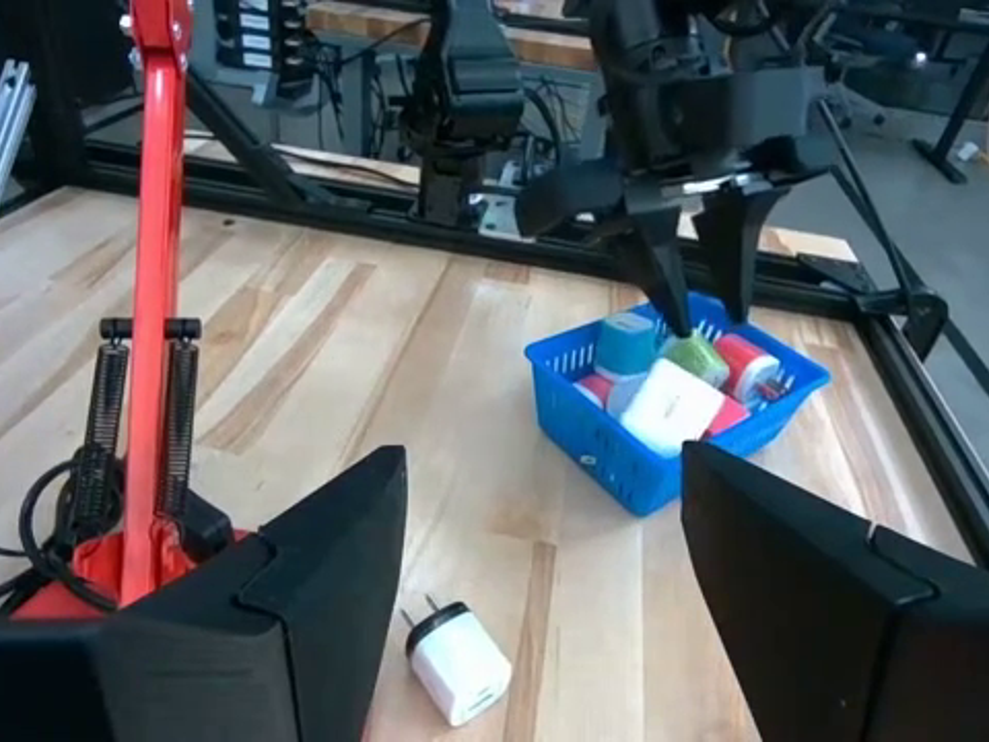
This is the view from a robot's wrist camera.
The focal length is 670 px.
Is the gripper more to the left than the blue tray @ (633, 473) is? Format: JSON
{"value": true}
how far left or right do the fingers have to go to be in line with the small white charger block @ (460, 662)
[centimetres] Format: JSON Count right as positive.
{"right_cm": -2.4}
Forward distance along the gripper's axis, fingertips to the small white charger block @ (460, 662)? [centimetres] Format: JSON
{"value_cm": 11.0}
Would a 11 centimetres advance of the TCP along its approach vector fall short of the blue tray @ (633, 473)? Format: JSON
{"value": true}
